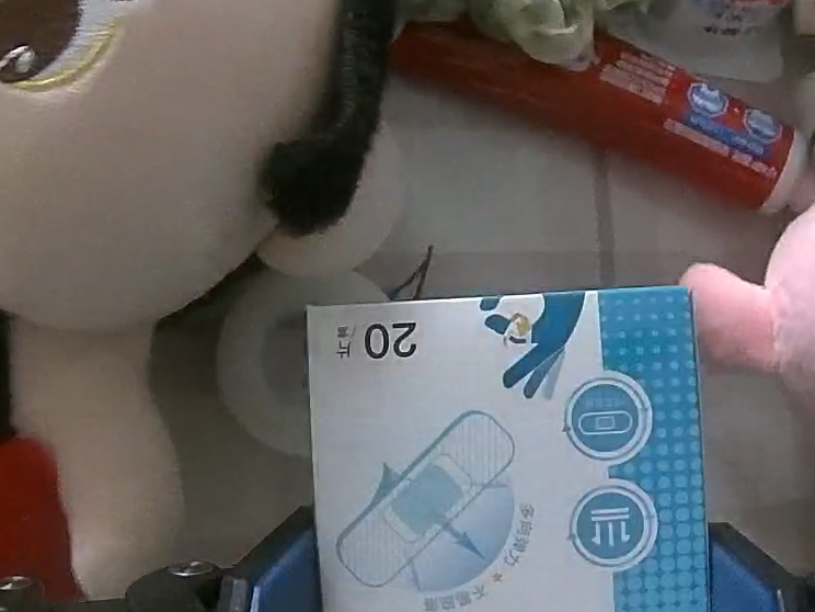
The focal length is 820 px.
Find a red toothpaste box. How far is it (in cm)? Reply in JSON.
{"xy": [601, 113], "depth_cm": 21.4}
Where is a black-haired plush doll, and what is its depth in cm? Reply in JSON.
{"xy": [54, 146], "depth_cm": 11.0}
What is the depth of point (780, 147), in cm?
21.1
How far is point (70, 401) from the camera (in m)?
0.131
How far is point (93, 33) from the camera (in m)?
0.110
